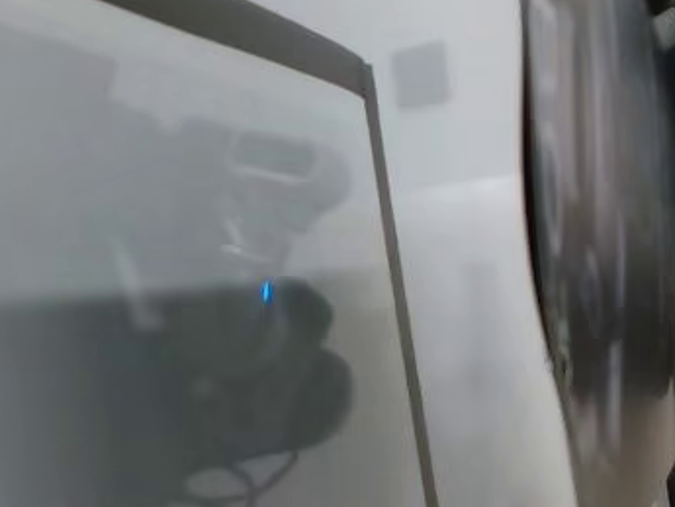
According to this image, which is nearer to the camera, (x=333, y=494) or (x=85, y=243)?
(x=85, y=243)

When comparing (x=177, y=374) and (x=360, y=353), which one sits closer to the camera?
(x=177, y=374)

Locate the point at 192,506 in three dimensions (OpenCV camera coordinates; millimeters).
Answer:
(-34, 59, 273)

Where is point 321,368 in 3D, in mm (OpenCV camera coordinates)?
(-5, 36, 367)

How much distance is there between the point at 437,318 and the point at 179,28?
228 mm

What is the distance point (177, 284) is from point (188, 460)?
4.2cm

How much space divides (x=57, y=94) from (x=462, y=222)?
0.343m

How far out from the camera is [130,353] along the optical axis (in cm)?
25.7

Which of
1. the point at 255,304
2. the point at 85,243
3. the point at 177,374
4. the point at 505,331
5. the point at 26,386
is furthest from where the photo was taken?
the point at 505,331

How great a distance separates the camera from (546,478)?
666 mm

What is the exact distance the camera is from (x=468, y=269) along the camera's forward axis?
567 mm

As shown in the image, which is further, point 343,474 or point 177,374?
point 343,474

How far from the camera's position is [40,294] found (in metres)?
0.228

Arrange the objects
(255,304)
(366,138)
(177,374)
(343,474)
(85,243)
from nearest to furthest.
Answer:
(85,243), (177,374), (255,304), (343,474), (366,138)

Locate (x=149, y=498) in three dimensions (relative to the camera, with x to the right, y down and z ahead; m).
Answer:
(-0.041, 0.054, 0.255)

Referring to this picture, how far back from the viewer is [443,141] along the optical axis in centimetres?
55.3

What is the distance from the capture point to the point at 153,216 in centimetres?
27.7

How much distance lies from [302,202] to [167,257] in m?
0.097

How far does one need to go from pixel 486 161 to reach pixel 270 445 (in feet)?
1.132

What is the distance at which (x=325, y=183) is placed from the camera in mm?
394

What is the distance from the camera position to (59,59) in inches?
9.81

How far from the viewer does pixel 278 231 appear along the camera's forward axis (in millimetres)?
351

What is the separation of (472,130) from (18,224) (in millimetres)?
414
